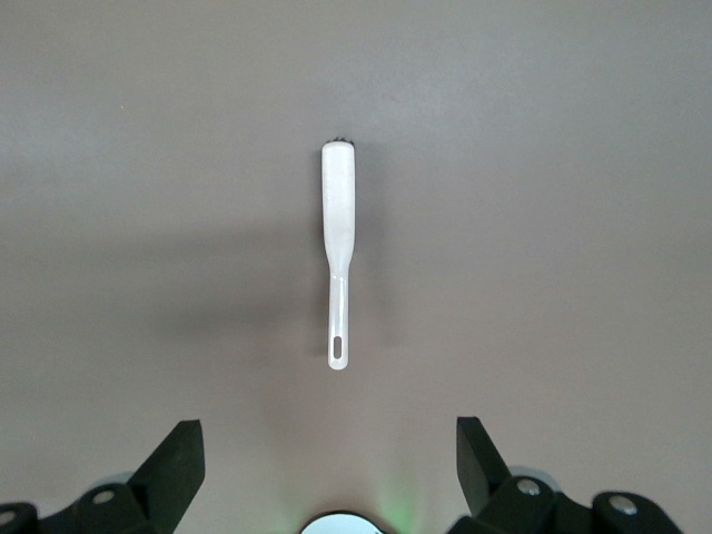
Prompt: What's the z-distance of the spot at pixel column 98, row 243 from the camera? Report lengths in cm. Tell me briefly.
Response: I'd estimate 58 centimetres.

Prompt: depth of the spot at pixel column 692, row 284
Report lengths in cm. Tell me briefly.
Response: Somewhere near 60 centimetres.

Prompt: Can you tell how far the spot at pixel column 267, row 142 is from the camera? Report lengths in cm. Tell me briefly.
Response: Somewhere near 54 centimetres.

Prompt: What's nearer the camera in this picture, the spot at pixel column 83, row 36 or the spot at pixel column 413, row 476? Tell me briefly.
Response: Should be the spot at pixel column 83, row 36.

